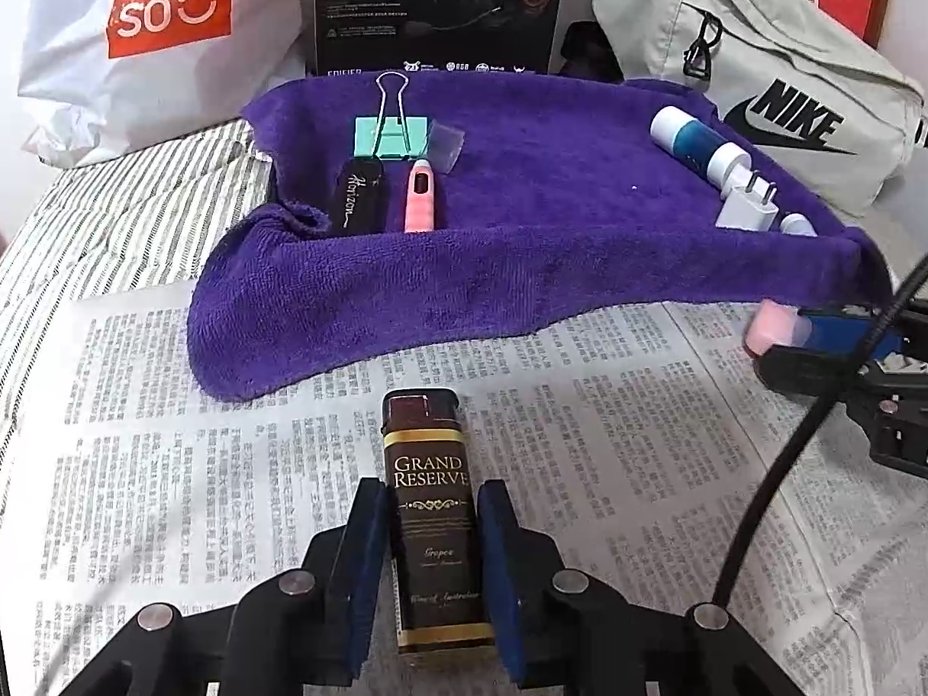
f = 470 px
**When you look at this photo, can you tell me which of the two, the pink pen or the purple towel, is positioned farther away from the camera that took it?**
the purple towel

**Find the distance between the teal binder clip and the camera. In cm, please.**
approximately 24.3cm

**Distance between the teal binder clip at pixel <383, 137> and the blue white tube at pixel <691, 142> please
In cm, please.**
approximately 21.3cm

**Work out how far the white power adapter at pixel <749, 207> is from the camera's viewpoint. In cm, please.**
approximately 20.5cm

